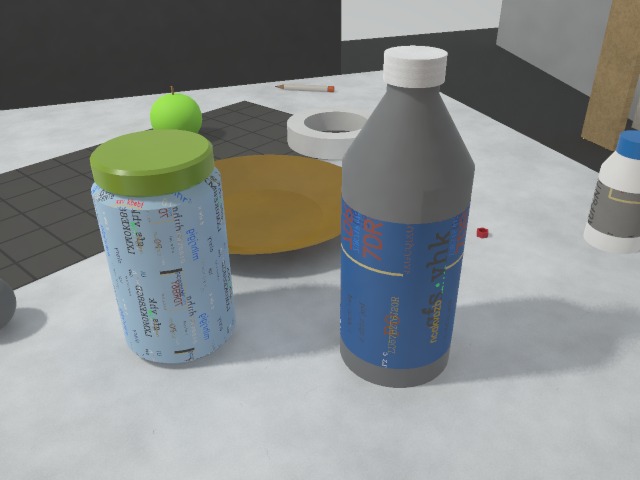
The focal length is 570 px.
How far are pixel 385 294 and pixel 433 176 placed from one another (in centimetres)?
7.1

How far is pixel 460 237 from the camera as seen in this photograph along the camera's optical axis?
0.302m

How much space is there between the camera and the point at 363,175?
28.3cm

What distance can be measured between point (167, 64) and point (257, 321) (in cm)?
86.6

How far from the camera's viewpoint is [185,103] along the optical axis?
0.660 meters

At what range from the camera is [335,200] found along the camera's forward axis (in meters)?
0.529

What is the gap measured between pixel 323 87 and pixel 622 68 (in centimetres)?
249.0

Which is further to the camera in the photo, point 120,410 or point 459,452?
point 120,410

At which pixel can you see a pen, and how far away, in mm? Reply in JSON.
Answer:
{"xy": [307, 87], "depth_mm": 871}

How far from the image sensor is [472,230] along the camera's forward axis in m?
0.501

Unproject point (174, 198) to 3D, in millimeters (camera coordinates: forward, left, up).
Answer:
(302, 77, 22)

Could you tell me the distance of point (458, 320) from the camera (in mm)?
393

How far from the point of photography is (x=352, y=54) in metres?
4.882

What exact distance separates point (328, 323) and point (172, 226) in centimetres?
13.7

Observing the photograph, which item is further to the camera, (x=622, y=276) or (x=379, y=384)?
(x=622, y=276)

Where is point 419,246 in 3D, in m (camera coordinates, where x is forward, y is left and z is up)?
(0.290, -0.050, -0.003)

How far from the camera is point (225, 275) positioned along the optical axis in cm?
35.0

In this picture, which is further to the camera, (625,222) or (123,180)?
(625,222)
